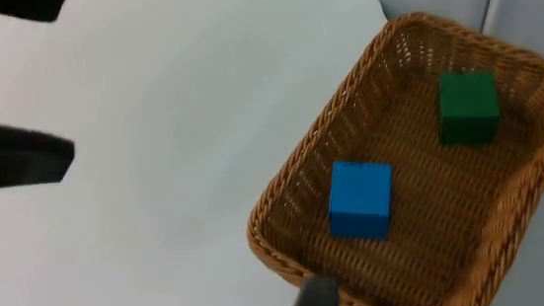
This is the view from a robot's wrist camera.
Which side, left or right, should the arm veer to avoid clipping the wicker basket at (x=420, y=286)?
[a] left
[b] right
[a]
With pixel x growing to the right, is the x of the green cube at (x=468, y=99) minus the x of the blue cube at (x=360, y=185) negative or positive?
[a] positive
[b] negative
[a]
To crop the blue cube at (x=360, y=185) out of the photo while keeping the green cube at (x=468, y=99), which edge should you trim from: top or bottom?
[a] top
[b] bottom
[b]
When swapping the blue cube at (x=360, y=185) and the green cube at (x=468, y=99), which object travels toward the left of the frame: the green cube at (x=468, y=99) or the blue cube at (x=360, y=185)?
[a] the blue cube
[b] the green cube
[b]
